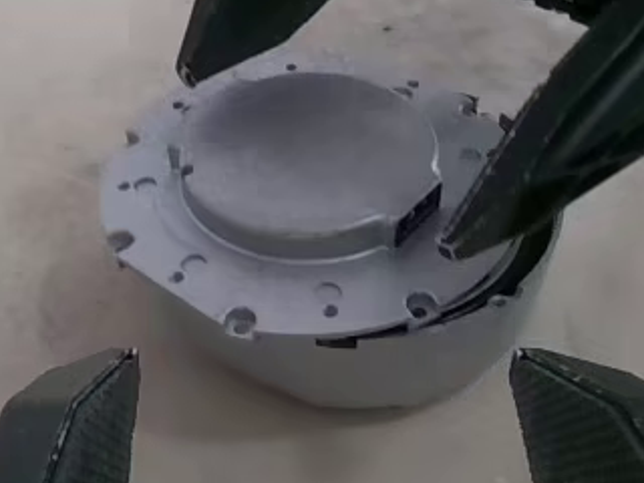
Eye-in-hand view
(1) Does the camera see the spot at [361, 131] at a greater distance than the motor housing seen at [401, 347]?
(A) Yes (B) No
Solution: A
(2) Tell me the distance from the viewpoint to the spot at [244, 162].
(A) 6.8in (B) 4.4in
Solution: A
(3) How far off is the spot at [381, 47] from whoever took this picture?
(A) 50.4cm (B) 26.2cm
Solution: B
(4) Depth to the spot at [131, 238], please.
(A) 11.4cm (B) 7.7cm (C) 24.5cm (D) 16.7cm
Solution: D
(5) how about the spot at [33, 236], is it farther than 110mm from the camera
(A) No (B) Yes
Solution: B
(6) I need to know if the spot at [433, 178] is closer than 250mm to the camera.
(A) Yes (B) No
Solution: A
